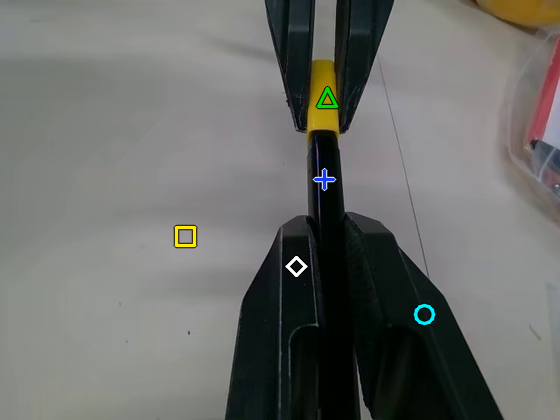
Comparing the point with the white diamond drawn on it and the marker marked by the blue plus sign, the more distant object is the marker marked by the blue plus sign.
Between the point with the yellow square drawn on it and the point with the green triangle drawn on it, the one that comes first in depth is the point with the green triangle drawn on it.
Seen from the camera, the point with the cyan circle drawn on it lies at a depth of 6.0 centimetres.
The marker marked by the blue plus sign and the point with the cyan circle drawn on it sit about 4.7 centimetres from each other.
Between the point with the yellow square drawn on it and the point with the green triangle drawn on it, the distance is 12.2 centimetres.
